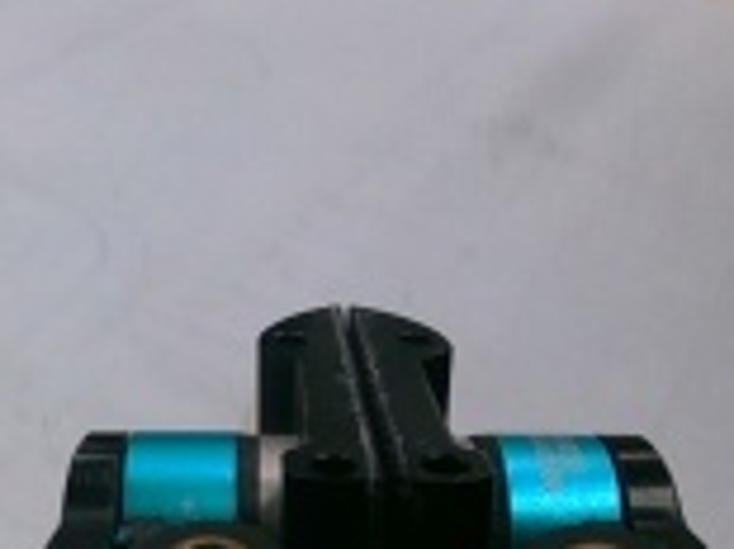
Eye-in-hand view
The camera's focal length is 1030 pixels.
I'm checking: point <433, 149> further than 200 mm from the camera?
a. No b. Yes
=> b
From where the camera stands, is point <717, 309> or point <2, 68> closer?
a. point <717, 309> b. point <2, 68>
=> a
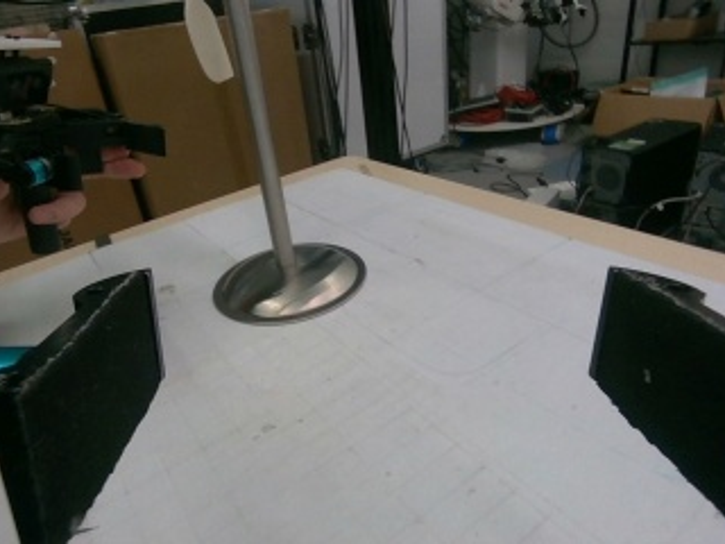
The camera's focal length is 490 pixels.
I'm checking: point <100, 252> further than 800 mm from the camera?
a. Yes b. No
=> b
From where the camera stands, is point <69, 366> or point <384, 520> closer?
a. point <69, 366> b. point <384, 520>
=> a
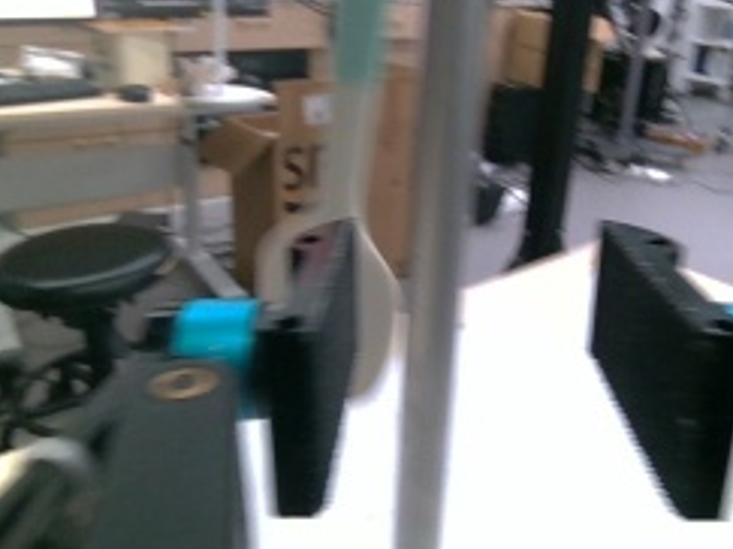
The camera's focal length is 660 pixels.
I'm checking: point <463, 179> further than 300 mm from the camera?
a. No b. Yes
=> a
From where the camera stands, is point <372, 179> or point <200, 79> closer?
a. point <372, 179> b. point <200, 79>
=> b
